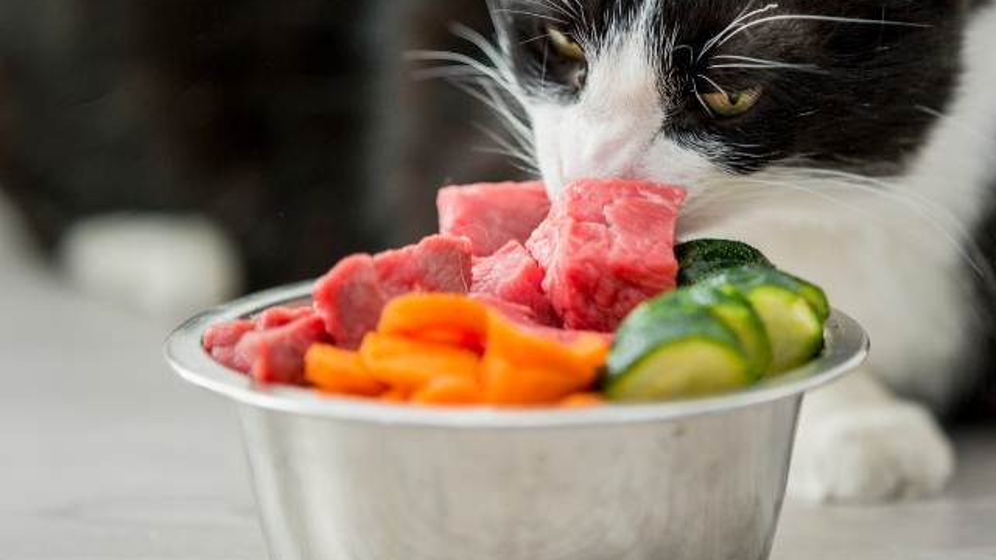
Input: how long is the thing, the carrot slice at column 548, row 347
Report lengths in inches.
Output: 0.9 inches
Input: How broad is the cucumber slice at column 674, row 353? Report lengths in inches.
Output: 1.1 inches
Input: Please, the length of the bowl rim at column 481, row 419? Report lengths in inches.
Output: 5.4 inches
